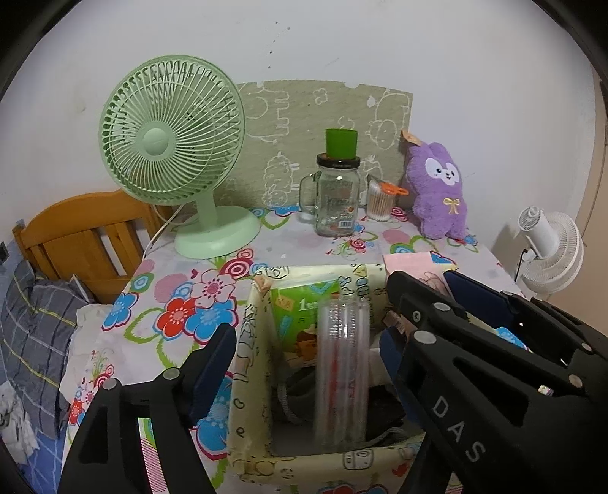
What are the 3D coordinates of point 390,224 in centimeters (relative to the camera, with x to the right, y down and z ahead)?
(17.4, -8.4, 45.5)

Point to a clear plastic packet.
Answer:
(342, 372)

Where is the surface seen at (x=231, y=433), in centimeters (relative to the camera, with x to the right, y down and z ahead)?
(-3.8, 8.6, 9.3)

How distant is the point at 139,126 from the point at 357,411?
35.1cm

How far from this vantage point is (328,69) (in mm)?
336

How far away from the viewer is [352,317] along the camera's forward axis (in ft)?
0.483

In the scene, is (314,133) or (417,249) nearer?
(417,249)

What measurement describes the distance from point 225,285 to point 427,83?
0.571 m

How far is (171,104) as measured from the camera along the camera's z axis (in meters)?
0.183

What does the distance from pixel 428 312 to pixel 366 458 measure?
0.255 feet

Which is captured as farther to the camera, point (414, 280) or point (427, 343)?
point (414, 280)

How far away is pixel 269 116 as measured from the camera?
0.395m

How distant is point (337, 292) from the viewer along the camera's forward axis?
0.559 feet

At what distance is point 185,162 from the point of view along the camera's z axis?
236 millimetres

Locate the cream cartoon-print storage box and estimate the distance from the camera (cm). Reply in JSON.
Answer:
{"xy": [247, 364], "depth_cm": 13.0}

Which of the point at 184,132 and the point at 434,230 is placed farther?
the point at 434,230

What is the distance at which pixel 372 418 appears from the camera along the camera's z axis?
14.5 centimetres

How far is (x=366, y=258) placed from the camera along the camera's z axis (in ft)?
1.205

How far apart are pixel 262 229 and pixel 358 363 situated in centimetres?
34.9
